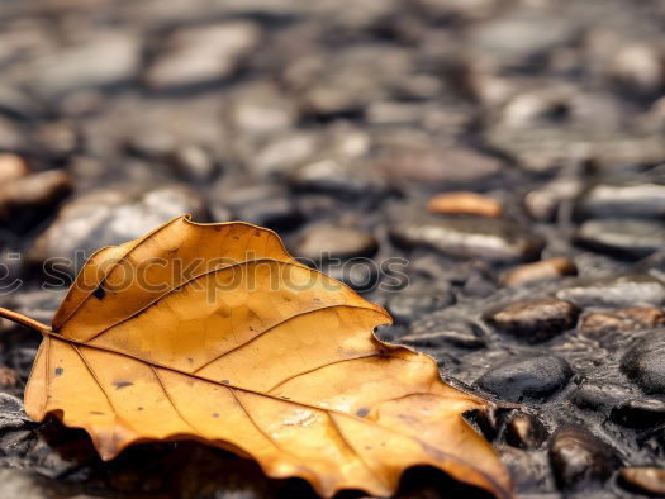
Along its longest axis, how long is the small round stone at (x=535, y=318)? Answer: Around 15 mm.
